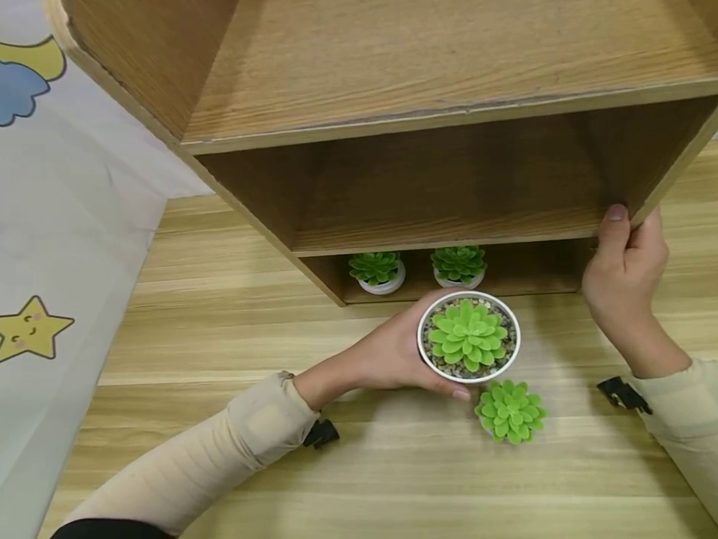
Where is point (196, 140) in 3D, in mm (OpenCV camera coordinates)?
(-95, -85, 233)

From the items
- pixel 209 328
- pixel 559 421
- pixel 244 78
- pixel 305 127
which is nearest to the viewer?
pixel 305 127

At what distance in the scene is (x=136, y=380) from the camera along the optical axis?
542mm

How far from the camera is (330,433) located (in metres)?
0.40

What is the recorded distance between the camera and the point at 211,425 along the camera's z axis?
34.8 cm

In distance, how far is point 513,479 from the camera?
1.181 feet

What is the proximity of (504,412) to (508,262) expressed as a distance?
210 millimetres

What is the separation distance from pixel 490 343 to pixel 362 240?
15.7 centimetres

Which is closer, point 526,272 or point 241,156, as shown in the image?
point 241,156

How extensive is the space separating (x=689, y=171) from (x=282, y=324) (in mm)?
616

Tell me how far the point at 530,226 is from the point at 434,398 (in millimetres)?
246

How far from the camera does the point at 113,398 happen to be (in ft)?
1.77

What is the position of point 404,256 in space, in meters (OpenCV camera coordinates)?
(0.060, -0.019, 0.478)

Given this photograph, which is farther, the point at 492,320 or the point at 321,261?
the point at 321,261

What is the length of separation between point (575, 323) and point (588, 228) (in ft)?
0.58

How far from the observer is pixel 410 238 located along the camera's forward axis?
33.8 cm

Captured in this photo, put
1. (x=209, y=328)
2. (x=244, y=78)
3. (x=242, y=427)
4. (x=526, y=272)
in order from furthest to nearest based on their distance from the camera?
(x=209, y=328)
(x=526, y=272)
(x=242, y=427)
(x=244, y=78)

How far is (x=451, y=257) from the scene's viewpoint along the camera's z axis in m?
0.41

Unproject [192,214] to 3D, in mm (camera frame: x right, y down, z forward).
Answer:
(-282, -105, 676)

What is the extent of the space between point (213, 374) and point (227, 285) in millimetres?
143

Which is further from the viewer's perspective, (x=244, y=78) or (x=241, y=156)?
(x=241, y=156)

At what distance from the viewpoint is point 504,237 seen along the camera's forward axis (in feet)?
1.03

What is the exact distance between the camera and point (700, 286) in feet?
1.28
